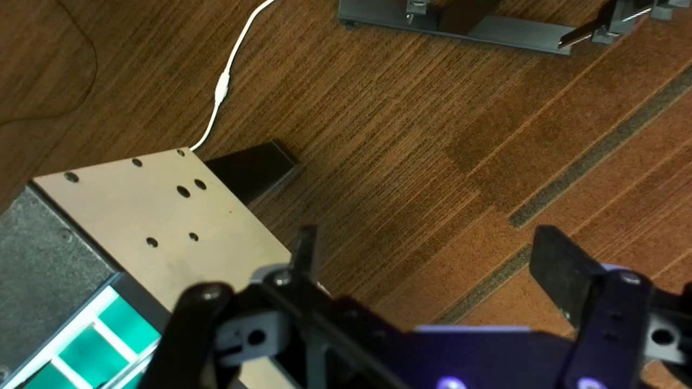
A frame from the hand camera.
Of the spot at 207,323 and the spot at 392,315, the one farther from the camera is the spot at 392,315.
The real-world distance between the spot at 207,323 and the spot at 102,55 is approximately 1.39 metres.
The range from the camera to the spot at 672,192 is 1.03 metres.
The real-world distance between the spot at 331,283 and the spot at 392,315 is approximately 0.21 metres.
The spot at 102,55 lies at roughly 1.20 metres from the camera.
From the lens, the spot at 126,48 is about 1.19 metres away.
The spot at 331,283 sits 1.24 metres from the camera.
